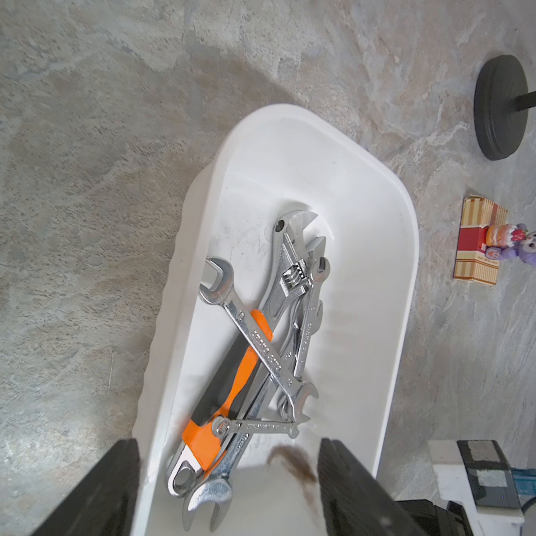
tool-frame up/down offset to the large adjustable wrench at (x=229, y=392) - down: 6.5 cm
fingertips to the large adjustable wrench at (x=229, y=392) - 10.5 cm
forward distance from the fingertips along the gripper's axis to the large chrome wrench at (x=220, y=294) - 10.3 cm
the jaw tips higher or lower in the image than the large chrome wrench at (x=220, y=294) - lower
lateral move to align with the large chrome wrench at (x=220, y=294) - left: 0.8 cm
